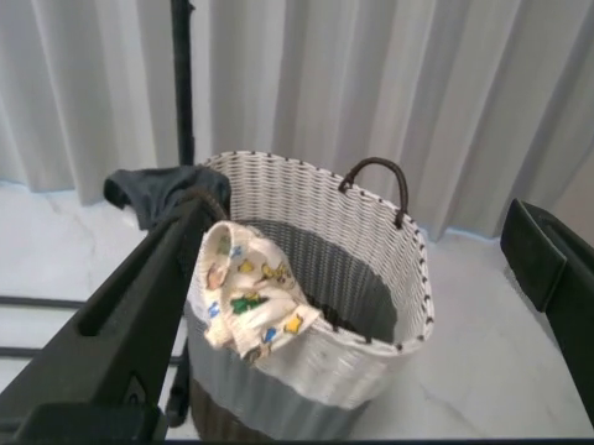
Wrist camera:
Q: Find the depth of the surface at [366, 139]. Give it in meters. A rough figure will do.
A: 1.28
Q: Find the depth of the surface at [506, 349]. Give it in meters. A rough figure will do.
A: 1.02
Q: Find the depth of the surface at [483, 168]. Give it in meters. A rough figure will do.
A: 1.31
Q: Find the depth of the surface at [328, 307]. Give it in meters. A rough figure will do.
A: 0.86
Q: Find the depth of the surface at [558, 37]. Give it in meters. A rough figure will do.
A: 1.05
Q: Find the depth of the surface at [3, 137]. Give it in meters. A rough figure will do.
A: 1.32
